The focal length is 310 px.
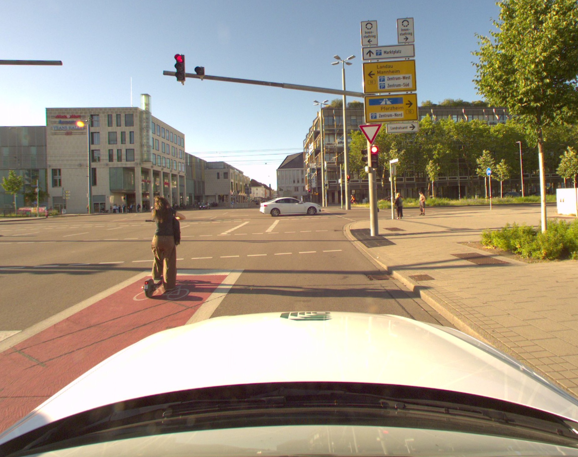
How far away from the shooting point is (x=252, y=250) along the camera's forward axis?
29.0ft

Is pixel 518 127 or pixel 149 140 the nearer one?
pixel 518 127

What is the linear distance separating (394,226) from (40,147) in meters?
73.2

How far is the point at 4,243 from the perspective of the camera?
1194 centimetres

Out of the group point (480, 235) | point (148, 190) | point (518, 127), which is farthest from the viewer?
point (148, 190)

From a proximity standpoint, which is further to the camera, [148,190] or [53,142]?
[148,190]

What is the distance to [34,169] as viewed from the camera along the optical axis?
61523 mm

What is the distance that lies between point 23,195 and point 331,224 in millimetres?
66186

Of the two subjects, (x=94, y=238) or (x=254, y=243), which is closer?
(x=254, y=243)

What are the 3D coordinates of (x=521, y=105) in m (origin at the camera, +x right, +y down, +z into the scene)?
(5.62, -2.89, 6.86)

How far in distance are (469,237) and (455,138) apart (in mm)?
52403

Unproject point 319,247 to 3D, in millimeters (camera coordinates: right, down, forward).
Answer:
(932, 532, 9114)

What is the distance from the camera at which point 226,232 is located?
13.5 m

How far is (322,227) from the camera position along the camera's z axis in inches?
572

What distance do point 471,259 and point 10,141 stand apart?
267ft

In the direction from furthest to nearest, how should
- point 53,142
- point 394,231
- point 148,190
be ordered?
point 148,190 → point 53,142 → point 394,231

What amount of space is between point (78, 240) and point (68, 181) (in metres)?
61.5

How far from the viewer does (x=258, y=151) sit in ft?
111

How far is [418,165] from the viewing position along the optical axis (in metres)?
56.2

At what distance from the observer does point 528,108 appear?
22.2ft

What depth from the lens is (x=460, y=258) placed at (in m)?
6.58

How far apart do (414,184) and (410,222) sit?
183 ft

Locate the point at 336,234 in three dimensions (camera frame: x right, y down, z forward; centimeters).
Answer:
(190, 20, 1207)
